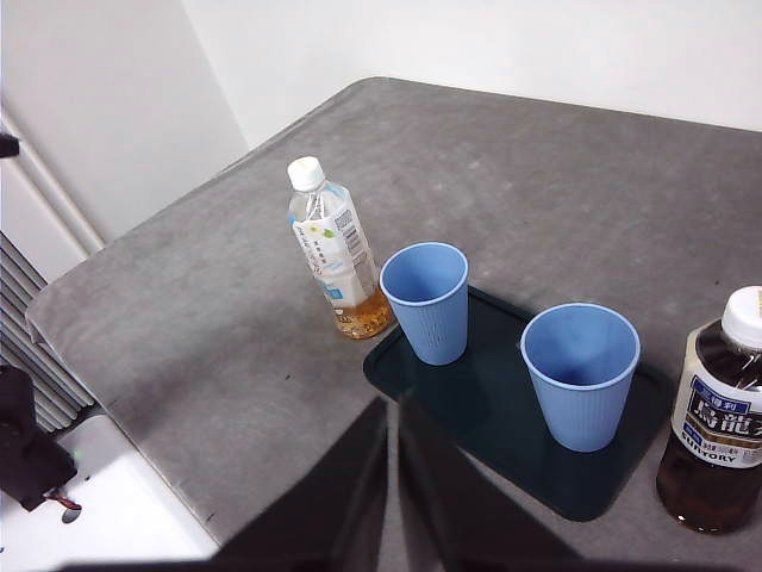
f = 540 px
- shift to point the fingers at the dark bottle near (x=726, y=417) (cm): right: 18.9, then down: 10.8
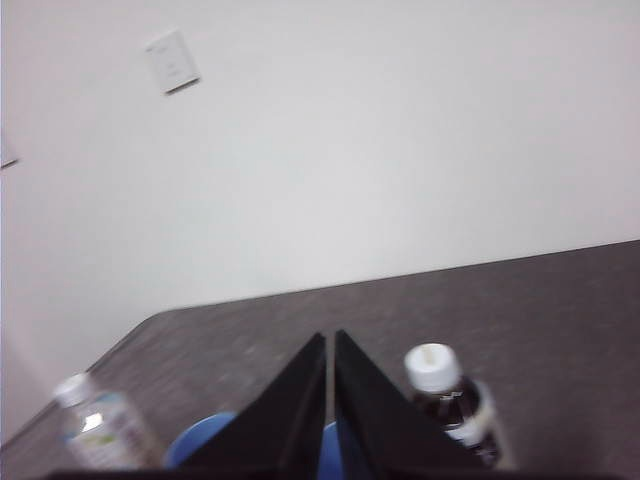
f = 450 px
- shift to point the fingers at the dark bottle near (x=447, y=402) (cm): right: 7.7, then down: 13.3
